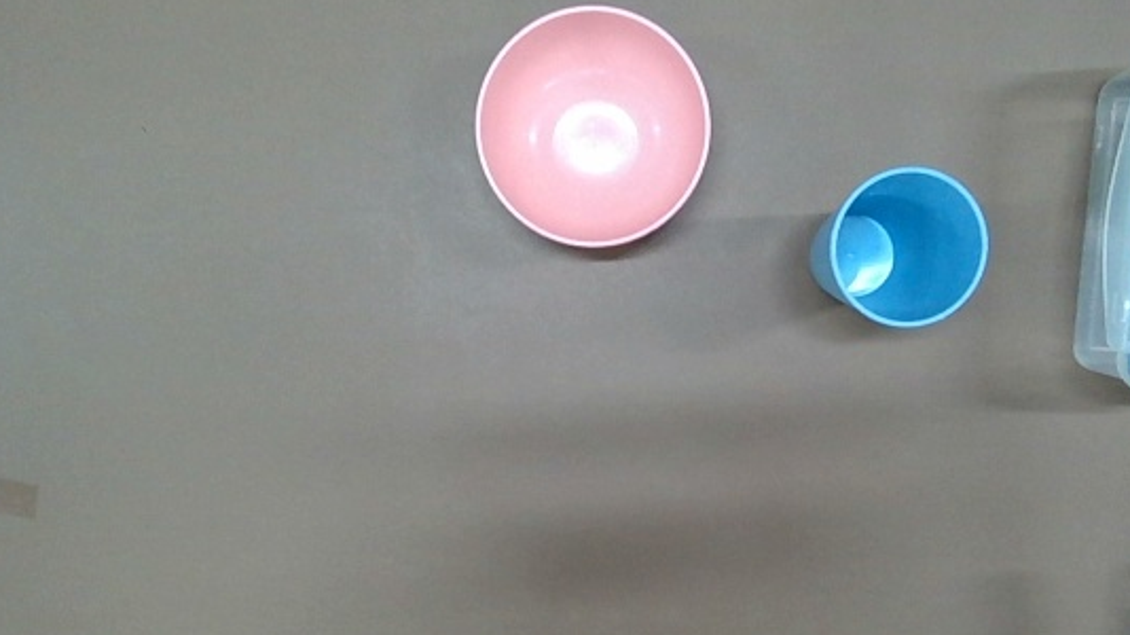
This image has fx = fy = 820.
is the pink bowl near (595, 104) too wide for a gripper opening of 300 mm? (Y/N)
N
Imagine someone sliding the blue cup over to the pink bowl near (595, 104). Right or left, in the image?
left
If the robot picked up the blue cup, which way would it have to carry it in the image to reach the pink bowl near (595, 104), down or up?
up
